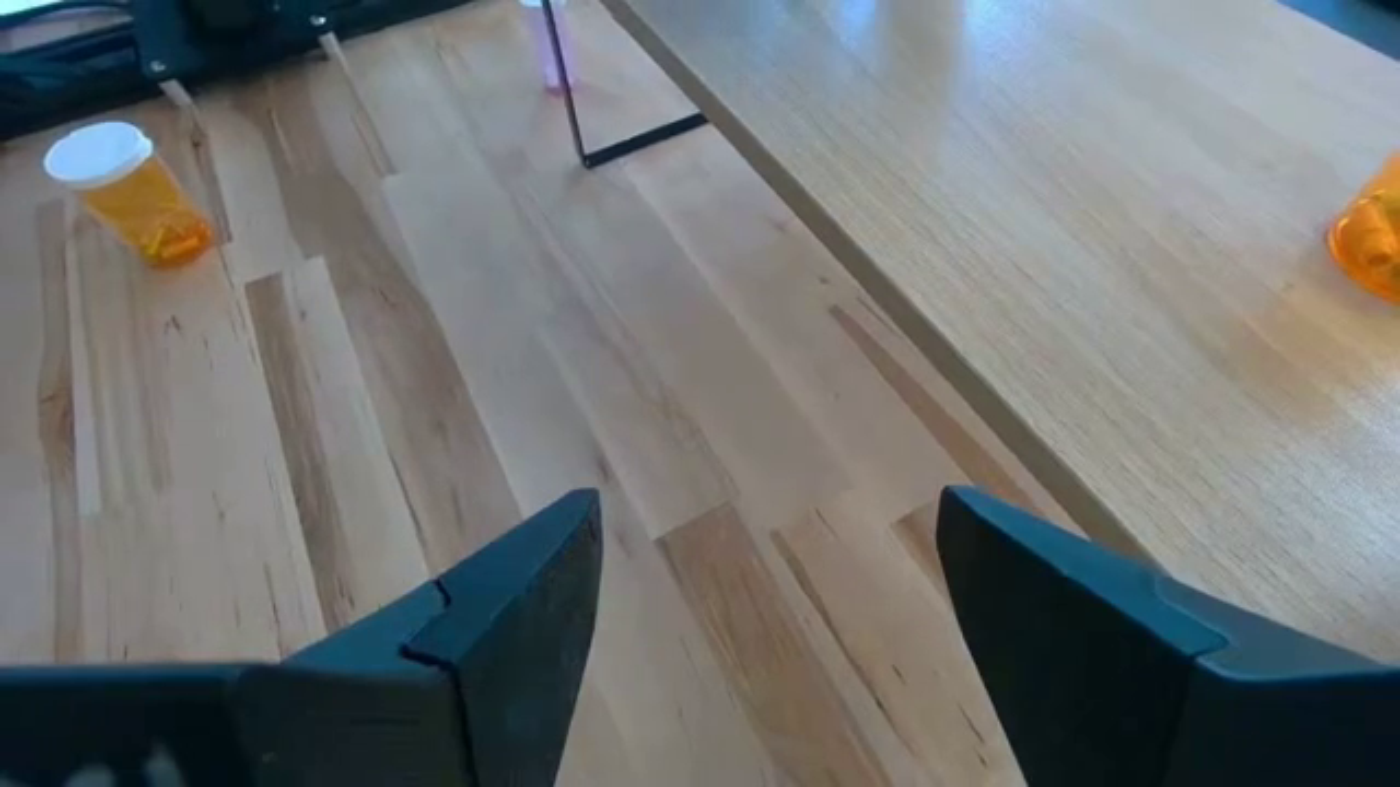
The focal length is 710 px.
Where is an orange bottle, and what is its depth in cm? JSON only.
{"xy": [103, 162], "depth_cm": 35.2}
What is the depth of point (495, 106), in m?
0.474
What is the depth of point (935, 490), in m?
0.309
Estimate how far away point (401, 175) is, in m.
0.437
